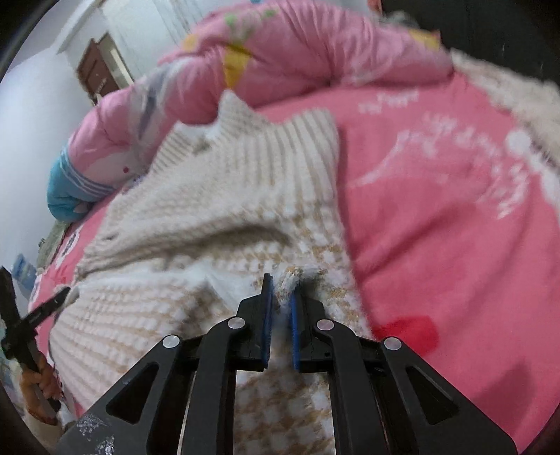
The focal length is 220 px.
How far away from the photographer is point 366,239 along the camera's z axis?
137 millimetres

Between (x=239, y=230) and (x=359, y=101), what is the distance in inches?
12.35

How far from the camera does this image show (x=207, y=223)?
0.148m

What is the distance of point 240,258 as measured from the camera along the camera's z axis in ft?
0.442

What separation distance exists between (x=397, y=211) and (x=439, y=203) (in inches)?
1.45

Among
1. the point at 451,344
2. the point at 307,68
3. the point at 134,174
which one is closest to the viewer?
the point at 451,344

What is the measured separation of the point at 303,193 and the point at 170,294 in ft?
0.368

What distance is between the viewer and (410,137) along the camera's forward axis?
19.4 centimetres

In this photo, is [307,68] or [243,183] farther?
[307,68]

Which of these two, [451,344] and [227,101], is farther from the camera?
[227,101]

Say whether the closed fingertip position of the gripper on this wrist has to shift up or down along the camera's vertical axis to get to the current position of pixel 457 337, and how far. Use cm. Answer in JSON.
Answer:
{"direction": "down", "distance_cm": 2.1}

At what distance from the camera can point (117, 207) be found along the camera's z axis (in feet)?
0.896

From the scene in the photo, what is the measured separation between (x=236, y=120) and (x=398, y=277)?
0.934 feet

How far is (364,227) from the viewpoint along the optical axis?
14.2 cm

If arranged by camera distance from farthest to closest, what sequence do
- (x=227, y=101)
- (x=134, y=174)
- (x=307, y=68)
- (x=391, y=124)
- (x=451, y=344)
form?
(x=134, y=174)
(x=307, y=68)
(x=227, y=101)
(x=391, y=124)
(x=451, y=344)

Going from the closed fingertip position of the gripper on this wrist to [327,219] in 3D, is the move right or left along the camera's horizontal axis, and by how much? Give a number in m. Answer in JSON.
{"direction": "right", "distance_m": 0.024}

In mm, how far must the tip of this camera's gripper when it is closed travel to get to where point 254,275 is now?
23

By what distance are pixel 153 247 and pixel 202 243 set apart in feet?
0.179

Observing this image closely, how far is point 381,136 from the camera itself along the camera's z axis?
0.688 feet

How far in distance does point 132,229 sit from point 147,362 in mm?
185

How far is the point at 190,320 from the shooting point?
0.110 m

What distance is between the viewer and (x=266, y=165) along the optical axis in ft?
0.607

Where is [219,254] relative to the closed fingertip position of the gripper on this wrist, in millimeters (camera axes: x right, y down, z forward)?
(-45, -22, 14)

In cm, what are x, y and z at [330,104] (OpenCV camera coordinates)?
(8.3, -23.0, 33.7)

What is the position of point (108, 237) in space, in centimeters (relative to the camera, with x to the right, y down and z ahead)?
(-24.0, 0.7, 22.5)

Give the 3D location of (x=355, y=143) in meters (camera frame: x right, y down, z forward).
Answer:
(0.078, -0.097, 0.216)

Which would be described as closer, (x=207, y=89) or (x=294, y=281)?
(x=294, y=281)
